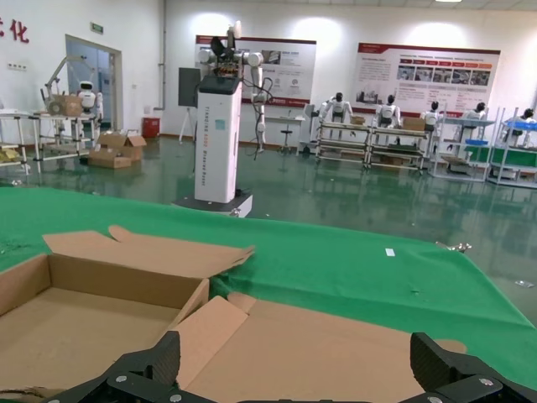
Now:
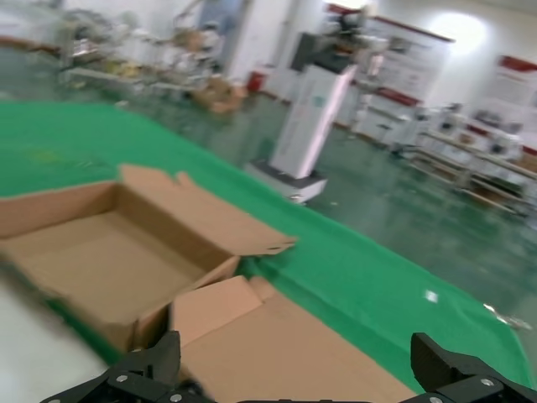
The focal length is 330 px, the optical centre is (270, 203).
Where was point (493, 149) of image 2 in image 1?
[381, 122]
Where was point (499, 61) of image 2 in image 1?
[359, 49]
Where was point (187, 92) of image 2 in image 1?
[82, 158]
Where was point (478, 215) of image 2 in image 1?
[392, 181]
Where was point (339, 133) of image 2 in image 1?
[248, 149]
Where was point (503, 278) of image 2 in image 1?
[430, 225]
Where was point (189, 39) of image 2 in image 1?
[64, 105]
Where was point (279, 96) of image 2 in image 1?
[178, 134]
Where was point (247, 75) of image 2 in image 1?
[139, 124]
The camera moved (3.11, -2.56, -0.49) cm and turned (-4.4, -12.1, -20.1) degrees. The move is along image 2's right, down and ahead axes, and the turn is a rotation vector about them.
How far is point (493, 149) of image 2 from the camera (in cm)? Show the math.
Same point in image 1: (381, 122)
Lens distortion: small
Without the rotation = (381, 122) rotated by (4.4, 12.1, 20.1) degrees = (497, 147)
Shift in x = 497 - 493 = 4 px, too small to triangulate
Depth by eye: about 532.3 cm
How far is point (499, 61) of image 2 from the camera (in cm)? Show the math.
Same point in image 1: (359, 49)
Lens distortion: small
Without the rotation = (359, 49) rotated by (4.4, 12.1, 20.1) degrees = (505, 59)
Shift in x = 505 - 499 = 6 px, too small to triangulate
Depth by eye: about 517.5 cm
